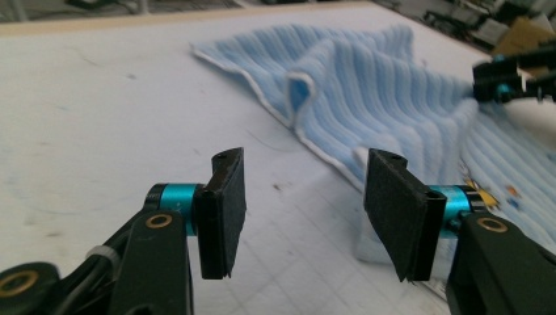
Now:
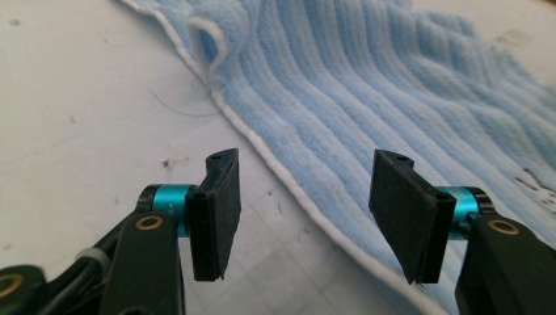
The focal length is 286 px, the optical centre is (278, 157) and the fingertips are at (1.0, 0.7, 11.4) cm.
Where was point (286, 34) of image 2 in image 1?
[341, 86]
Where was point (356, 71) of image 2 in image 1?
[388, 113]
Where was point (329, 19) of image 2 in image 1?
[371, 74]
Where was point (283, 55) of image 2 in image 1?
[340, 102]
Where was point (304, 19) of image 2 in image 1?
[353, 74]
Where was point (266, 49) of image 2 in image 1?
[328, 97]
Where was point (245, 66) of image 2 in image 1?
[316, 110]
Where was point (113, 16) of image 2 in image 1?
[203, 74]
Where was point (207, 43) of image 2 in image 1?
[294, 93]
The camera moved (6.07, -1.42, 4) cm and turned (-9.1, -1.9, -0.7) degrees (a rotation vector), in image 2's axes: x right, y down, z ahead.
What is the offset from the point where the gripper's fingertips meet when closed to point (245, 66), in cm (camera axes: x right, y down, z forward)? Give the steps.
Match in image 1: (316, 110)
Lens distortion: small
Corrected for the turn = (316, 110) rotated by (9.1, 1.9, 0.7) degrees = (328, 62)
Shift in x = 328 - 245 = 83 px
Pixels from centre = 328 - 278 = 50 px
Depth = (focal length × move right - pixels from centre × move ahead) / shift = (286 × 6.07 - 50 × 4) / 83 = (1736.02 - 200) / 83 = 1536.02 / 83 = 18.5 cm
Right of the camera = (x - centre x) × depth / focal length = (245 - 278) × 18.5 / 286 = -2.1 cm
Down from the camera = (y - centre y) × depth / focal length = (66 - 157) × 18.5 / 286 = -5.9 cm
Offset = (right, down, depth) - fingertips = (-2.1, -5.9, 18.5) - (1.0, 0.7, 11.4) = (-3.1, -6.6, 7.1) cm
Between the fingers? no
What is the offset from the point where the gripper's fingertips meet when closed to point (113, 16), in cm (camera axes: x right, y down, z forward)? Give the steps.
Match in image 1: (203, 74)
Lens distortion: small
Corrected for the turn = (203, 74) rotated by (9.1, 1.9, 0.7) degrees = (210, 22)
Shift in x = 210 - 113 = 97 px
Pixels from centre = 210 - 278 = -68 px
Depth = (focal length × move right - pixels from centre × move ahead) / shift = (286 × 6.07 - (-68) × 4) / 97 = (1736.02 - (-272)) / 97 = 2008.02 / 97 = 20.7 cm
Right of the camera ≈ -12.1 cm
Down from the camera ≈ -10.4 cm
Offset = (right, down, depth) - fingertips = (-12.1, -10.4, 20.7) - (1.0, 0.7, 11.4) = (-13.1, -11.1, 9.3) cm
Between the fingers? no
